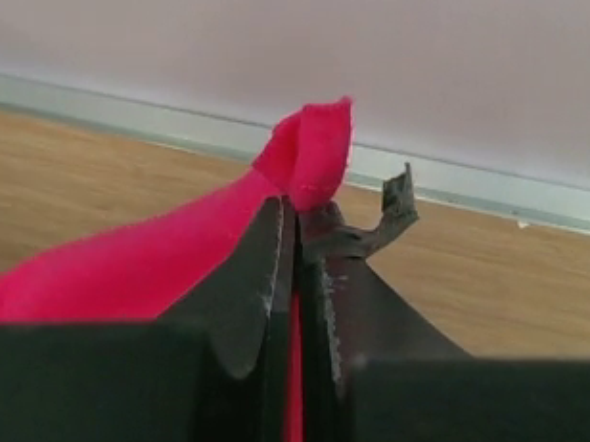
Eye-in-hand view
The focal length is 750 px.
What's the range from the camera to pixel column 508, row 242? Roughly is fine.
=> Approx. 453mm.
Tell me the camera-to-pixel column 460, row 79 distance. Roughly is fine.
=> Approx. 401mm.
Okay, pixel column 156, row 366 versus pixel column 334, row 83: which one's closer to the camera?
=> Pixel column 156, row 366.
